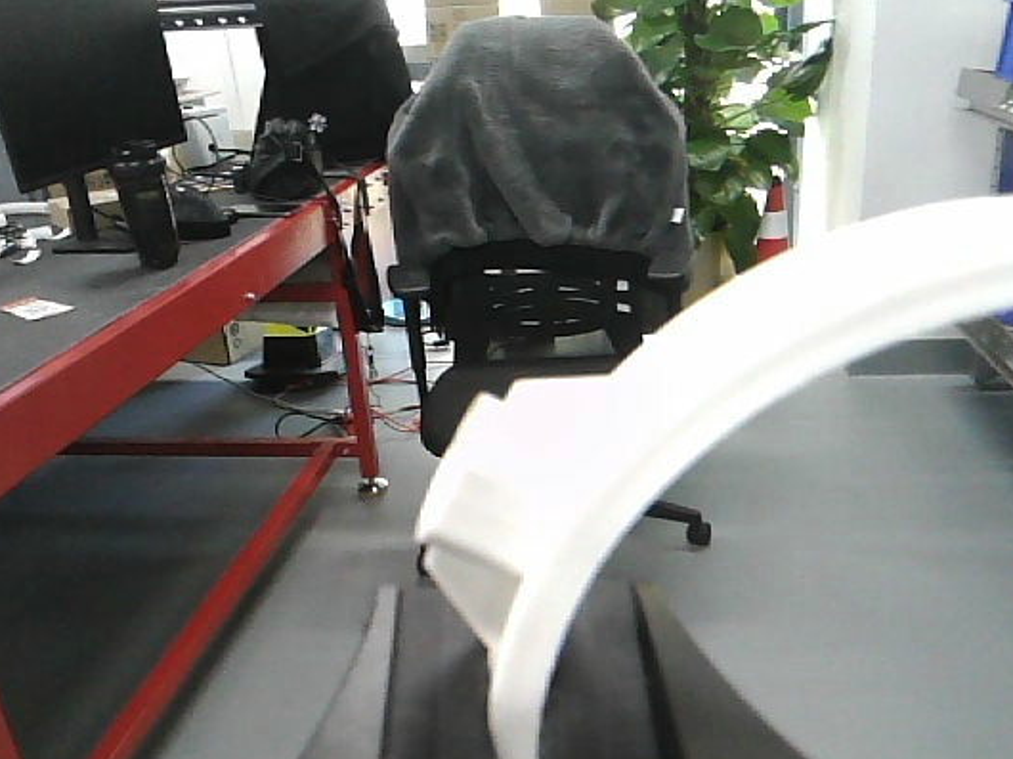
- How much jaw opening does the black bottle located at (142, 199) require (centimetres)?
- I'd say 7.5 cm.
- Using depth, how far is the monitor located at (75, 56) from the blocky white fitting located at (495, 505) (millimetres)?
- Just about 1778 mm.
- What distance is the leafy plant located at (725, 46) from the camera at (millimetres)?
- The camera is 2616 mm from the leafy plant located at (725, 46).
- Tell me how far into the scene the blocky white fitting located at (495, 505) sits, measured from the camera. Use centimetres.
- Approximately 8.9 cm.
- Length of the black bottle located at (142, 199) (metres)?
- Somewhere around 0.201 m.
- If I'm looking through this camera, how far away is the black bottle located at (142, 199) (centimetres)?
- About 153.3 cm.
